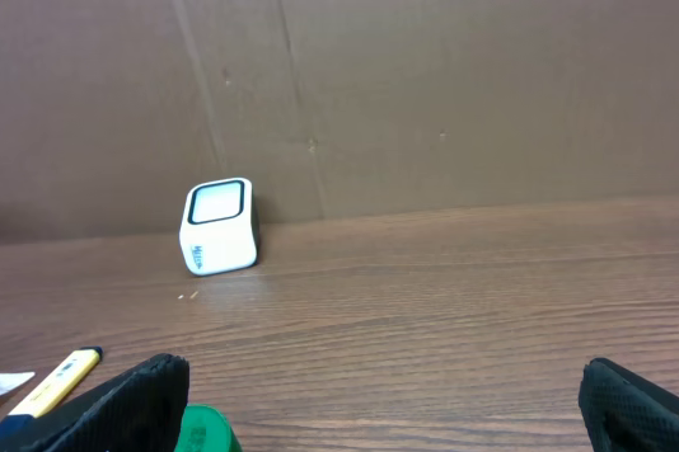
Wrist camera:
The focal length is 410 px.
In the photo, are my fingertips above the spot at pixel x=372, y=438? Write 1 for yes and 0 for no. 1
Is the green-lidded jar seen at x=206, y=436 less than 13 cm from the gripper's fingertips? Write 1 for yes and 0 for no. 0
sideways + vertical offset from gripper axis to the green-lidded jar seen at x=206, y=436 9.1 cm to the left, then 11.2 cm down
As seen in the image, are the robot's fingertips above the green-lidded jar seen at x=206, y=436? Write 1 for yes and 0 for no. 1
